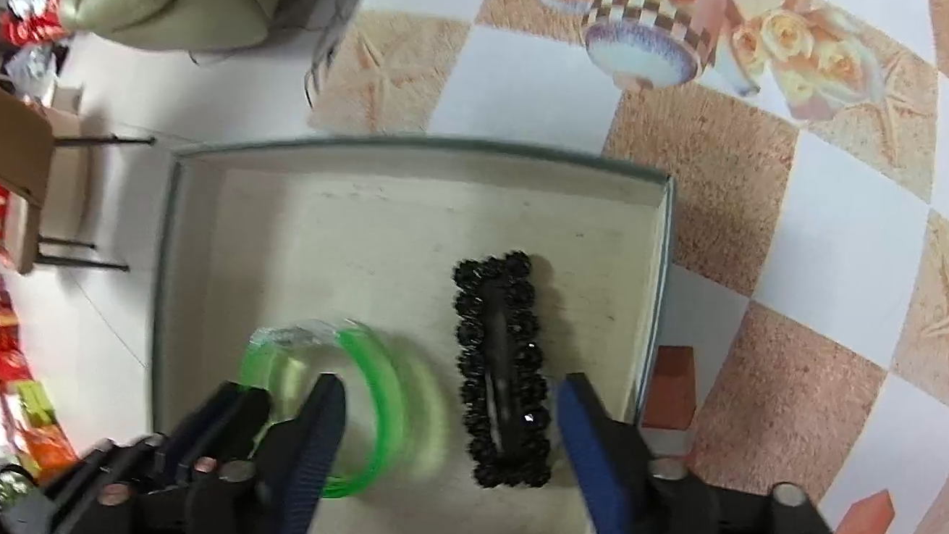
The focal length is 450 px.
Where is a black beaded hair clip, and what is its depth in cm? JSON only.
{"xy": [504, 390], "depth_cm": 14.0}
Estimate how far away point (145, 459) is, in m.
0.130
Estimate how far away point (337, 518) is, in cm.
17.2
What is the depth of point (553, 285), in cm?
14.4
